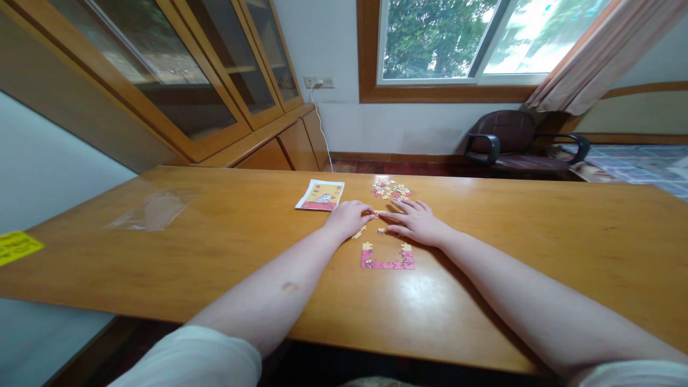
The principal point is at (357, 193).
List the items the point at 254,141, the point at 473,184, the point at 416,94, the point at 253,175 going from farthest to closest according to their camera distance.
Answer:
the point at 416,94, the point at 254,141, the point at 253,175, the point at 473,184

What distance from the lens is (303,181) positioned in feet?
1.782

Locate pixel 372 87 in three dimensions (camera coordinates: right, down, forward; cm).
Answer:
(11.7, -114.0, 135.7)

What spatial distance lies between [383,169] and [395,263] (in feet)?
5.432

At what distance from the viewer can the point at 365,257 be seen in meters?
0.335

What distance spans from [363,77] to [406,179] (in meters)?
1.359

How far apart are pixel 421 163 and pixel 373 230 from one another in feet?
5.473

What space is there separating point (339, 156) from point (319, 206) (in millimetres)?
1680

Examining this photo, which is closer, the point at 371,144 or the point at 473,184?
the point at 473,184

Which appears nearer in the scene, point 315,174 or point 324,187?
point 324,187

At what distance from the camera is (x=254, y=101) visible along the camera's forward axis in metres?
1.533

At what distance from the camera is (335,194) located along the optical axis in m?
0.491

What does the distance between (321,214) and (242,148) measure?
656 mm

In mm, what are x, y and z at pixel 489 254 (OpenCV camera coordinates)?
(211, 129, 267)

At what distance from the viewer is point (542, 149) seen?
139.7cm

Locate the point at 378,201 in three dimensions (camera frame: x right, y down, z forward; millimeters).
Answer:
(57, 32, 458)

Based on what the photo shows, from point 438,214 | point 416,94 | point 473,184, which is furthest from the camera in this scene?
point 416,94

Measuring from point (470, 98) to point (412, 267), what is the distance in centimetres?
189.2

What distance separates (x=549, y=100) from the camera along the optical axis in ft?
4.016

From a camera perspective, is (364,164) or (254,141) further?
(364,164)

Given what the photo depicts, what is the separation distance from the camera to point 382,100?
4.720 ft

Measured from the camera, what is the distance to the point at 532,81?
3.895ft

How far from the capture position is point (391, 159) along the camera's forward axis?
1913 millimetres
